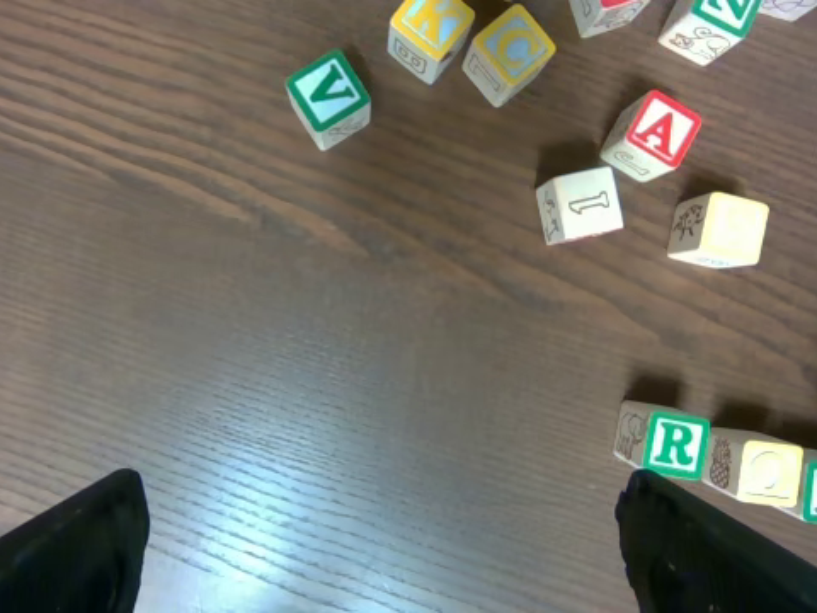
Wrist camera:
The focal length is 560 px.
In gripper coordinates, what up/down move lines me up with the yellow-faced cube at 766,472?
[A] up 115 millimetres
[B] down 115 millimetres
B
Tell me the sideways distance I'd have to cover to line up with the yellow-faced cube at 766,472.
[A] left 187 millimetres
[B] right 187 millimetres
B
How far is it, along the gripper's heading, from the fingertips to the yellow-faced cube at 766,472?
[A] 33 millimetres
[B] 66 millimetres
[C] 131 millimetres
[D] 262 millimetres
C
